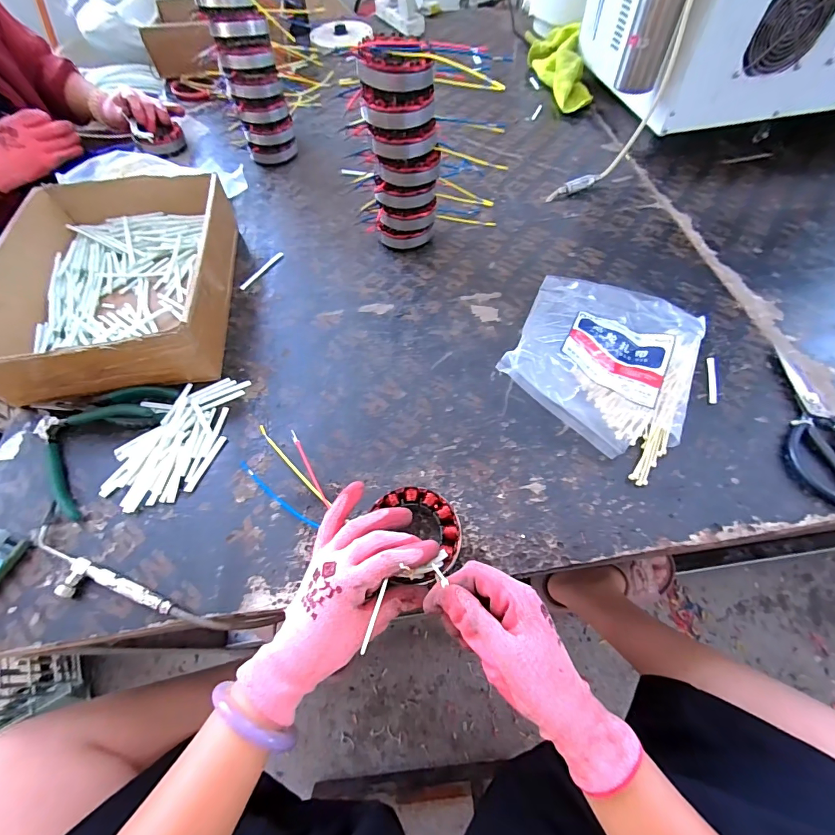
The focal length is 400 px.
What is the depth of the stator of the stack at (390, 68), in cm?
44.6
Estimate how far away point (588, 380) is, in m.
0.427
